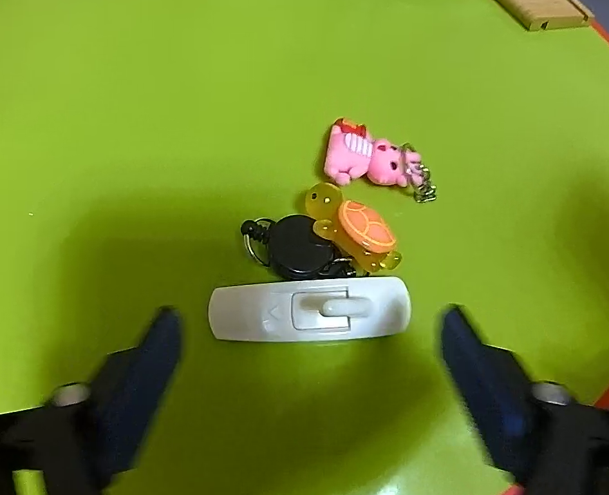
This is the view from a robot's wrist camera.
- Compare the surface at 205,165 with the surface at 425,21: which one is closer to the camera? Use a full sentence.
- When the surface at 205,165 and the surface at 425,21 are compared by distance to the camera, the closer is the surface at 205,165.
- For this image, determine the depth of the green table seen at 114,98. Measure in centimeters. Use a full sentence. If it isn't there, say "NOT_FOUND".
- Along the camera's viewing axis, the green table seen at 114,98 is 17.8 cm out.
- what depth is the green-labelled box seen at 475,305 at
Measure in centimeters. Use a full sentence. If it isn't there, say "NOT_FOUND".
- NOT_FOUND
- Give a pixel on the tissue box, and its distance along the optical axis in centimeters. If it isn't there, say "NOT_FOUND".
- NOT_FOUND
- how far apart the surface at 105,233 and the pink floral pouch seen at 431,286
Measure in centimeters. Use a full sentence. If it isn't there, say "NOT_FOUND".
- NOT_FOUND
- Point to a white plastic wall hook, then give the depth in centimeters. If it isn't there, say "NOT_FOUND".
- 311,312, 14.1 cm
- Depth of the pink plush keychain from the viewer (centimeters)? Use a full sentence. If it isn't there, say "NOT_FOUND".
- Along the camera's viewing axis, the pink plush keychain is 16.3 cm out.
